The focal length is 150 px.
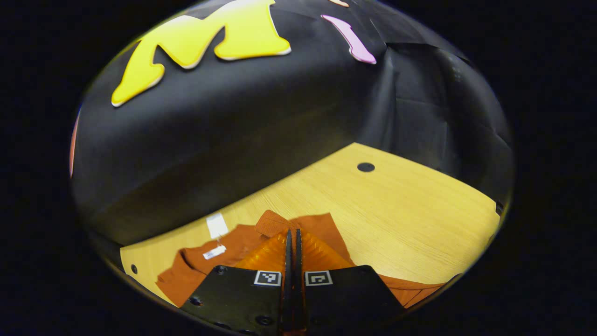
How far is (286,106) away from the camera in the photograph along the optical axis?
0.30 metres

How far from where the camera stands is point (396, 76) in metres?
0.46

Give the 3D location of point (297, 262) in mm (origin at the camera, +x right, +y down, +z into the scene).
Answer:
(0, 69, 84)

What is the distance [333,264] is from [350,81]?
521mm

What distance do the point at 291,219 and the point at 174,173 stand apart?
26.3cm

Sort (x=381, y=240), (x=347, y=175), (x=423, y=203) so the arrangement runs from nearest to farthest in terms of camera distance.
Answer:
(x=381, y=240) → (x=423, y=203) → (x=347, y=175)

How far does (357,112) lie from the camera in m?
0.47

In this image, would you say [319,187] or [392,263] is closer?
[392,263]

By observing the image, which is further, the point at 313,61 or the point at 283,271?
the point at 313,61

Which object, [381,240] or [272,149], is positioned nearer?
[381,240]

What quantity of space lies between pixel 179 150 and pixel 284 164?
256mm

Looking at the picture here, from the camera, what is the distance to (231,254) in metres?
0.23

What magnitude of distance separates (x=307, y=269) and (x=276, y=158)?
312 mm

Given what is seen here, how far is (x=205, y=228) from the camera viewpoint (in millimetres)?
286

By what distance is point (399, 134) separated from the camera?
632 mm

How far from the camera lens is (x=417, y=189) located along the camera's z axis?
28.8cm

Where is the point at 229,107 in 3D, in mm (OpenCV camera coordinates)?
(-124, -134, 229)

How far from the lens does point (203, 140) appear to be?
0.23m

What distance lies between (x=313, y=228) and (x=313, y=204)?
0.07 metres

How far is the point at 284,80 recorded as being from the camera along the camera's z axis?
263 millimetres

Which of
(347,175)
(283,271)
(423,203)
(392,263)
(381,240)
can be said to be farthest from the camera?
(347,175)

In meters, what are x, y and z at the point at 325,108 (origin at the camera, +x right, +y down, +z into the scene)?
(0.077, -0.197, 0.372)

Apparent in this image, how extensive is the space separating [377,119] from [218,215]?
712 mm
